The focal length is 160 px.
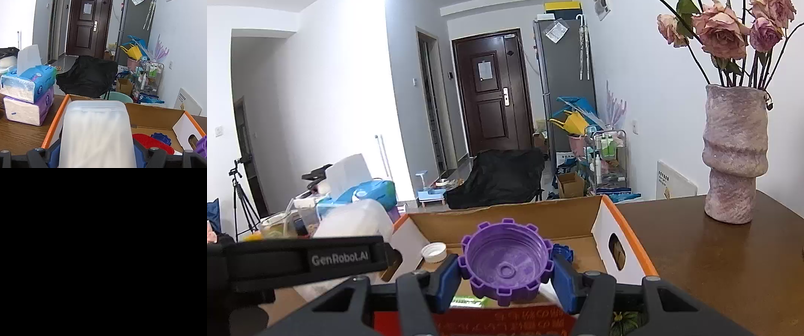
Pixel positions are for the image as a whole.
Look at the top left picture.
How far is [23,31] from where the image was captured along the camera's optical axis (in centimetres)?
229.5

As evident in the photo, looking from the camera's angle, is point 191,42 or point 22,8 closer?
point 191,42

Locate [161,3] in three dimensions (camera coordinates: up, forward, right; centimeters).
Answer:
(135.6, 224.2, 94.1)

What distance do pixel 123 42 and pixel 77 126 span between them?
9.175 ft

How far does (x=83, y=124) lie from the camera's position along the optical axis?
0.408 feet

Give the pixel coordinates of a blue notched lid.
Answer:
(161,138)

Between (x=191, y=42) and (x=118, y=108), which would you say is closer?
(x=118, y=108)

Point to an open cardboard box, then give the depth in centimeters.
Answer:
[153,113], 40.0 centimeters

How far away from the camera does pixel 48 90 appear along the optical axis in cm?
41.0

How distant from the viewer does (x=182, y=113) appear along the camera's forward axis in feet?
1.312

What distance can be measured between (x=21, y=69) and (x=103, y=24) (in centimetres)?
433.1

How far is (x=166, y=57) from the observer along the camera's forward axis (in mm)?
1878

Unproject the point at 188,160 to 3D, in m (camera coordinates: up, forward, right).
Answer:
(-0.043, 0.075, 0.051)

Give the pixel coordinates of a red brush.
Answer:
(151, 144)

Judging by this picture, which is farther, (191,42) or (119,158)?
(191,42)

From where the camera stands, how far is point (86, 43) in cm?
451.7

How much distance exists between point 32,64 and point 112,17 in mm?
4295

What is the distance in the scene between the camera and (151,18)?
8.650 feet

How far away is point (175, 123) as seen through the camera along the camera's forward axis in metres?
0.410

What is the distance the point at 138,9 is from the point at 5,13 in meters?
2.323
